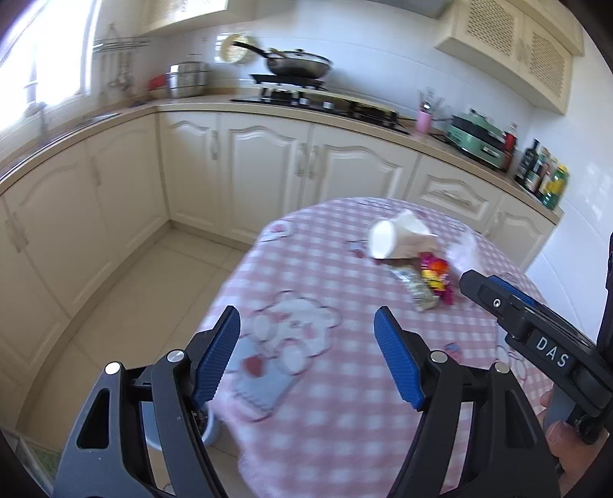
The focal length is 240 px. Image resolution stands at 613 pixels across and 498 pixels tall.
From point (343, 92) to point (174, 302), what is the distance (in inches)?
55.52

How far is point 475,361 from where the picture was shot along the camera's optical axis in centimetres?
19.7

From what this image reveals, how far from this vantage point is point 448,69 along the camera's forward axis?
2.757 feet

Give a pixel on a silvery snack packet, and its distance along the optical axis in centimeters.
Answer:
(415, 292), 25.5 centimeters

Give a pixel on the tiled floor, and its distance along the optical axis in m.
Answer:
(134, 298), 0.916 m

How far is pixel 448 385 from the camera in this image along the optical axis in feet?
0.187

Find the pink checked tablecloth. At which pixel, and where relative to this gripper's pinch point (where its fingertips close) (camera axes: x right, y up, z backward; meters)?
[314,276], offset (0.009, 0.005, -0.139)

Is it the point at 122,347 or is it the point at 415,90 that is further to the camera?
the point at 415,90

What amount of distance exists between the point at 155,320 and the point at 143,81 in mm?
1584

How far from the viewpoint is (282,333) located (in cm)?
20.7

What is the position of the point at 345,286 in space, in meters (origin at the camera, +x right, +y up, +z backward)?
(0.044, -0.042, -0.263)

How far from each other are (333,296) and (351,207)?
20.2 centimetres

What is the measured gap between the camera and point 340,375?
0.598 ft

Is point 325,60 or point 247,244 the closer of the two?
point 325,60

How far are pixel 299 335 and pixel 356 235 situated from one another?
0.186 meters

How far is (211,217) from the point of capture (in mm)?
1189

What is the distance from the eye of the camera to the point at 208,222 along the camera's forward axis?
122.3cm

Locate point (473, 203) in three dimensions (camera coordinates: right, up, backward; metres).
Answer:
(0.669, 0.185, -0.762)

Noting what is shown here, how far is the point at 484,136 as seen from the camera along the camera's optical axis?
68.7cm

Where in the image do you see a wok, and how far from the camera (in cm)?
[298, 67], 82.3 cm

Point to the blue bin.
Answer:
(208, 427)

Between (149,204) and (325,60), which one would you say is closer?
(325,60)

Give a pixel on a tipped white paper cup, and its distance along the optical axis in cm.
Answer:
[399, 237], 28.0 cm
